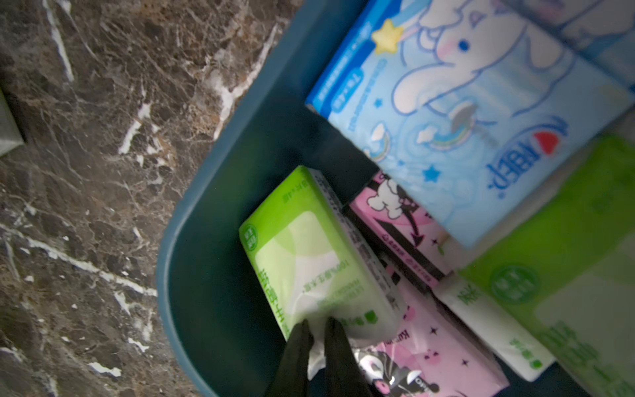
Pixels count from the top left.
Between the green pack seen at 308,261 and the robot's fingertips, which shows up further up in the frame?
the green pack seen at 308,261
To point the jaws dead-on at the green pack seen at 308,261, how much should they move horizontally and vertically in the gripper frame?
0.3 centimetres to the left, 2.7 centimetres up
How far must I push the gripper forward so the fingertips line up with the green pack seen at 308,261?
0.9 centimetres
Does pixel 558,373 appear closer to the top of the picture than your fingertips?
no
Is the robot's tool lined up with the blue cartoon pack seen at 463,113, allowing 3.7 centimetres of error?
no
